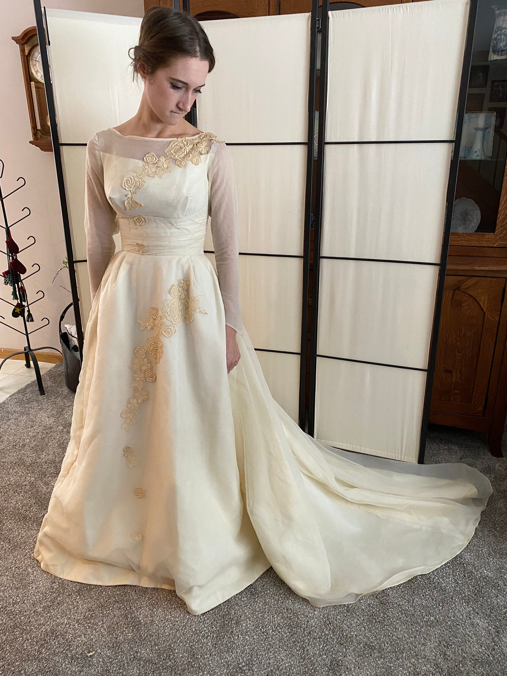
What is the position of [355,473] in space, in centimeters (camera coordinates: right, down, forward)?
(38, 50, 181)

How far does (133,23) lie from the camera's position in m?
1.72

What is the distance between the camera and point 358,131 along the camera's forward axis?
5.75 feet

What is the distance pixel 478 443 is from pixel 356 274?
1020 mm

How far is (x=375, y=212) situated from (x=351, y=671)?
1.45 metres

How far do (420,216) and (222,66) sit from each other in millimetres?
916

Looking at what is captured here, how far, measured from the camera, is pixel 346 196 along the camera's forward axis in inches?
71.9

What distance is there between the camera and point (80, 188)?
1.86 metres

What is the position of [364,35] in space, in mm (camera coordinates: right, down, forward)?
(379, -1028, 1651)

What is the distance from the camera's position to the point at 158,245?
1339 millimetres

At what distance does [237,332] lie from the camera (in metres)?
1.47

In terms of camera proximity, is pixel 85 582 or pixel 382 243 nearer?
pixel 85 582

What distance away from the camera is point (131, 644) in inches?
50.2

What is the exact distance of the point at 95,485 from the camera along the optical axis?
145 centimetres

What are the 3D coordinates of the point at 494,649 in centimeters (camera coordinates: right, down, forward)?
(62, 80, 125)

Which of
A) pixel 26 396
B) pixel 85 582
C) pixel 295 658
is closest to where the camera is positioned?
pixel 295 658

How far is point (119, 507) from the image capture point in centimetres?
148

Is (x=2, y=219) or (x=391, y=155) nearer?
(x=391, y=155)

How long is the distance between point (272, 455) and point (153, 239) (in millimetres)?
747

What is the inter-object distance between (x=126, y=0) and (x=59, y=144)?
1.13 meters

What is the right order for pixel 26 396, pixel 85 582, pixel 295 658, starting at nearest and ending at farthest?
pixel 295 658 → pixel 85 582 → pixel 26 396

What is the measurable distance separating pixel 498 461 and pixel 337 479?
31.8 inches

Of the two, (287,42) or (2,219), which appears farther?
(2,219)
